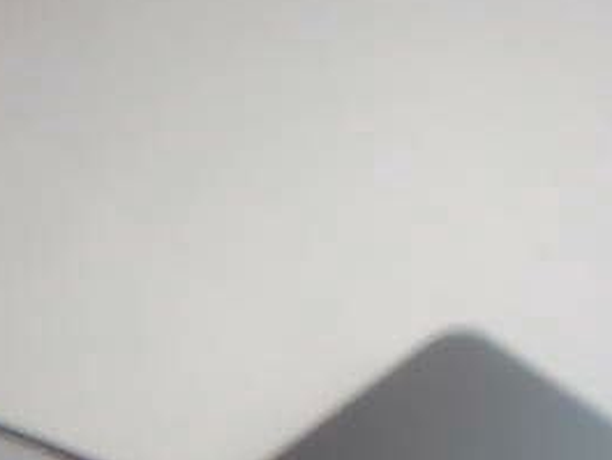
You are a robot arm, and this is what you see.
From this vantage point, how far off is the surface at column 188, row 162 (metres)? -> Seen from the camera, the surface at column 188, row 162 lies at a depth of 0.355 m.
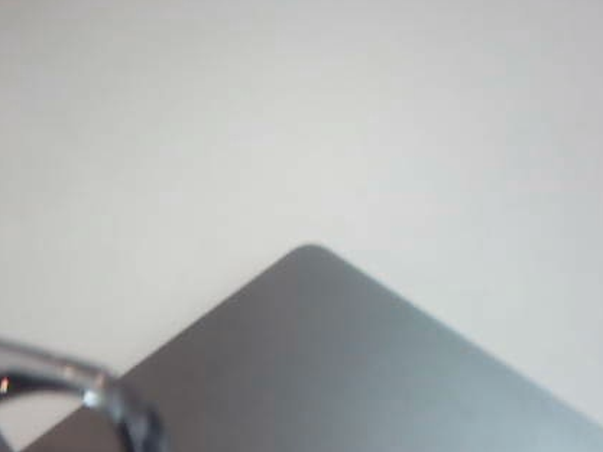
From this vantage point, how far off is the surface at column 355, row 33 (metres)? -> Seen from the camera, the surface at column 355, row 33 lies at a depth of 0.395 m.
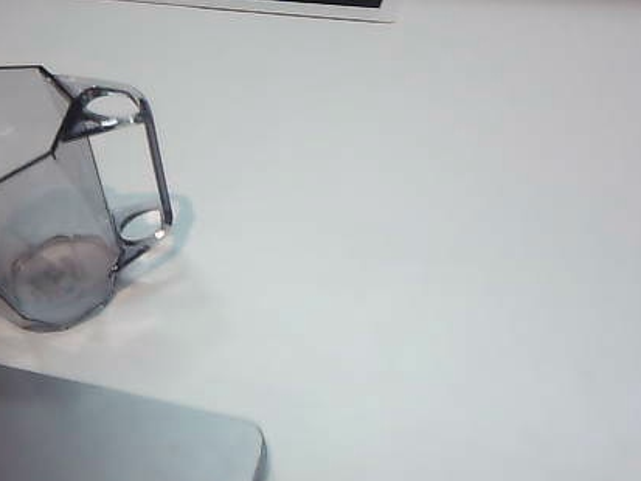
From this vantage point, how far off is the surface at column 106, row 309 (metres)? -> Seen from the camera, the surface at column 106, row 309 lies at a depth of 0.333 m.
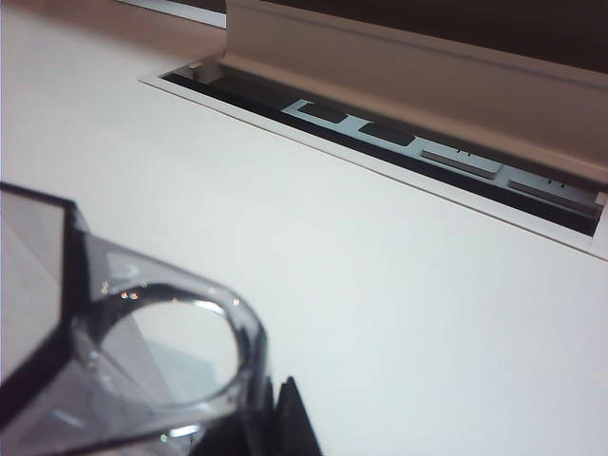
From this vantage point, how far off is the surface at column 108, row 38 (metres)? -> Seen from the camera, the surface at column 108, row 38 lies at a depth of 0.496 m.
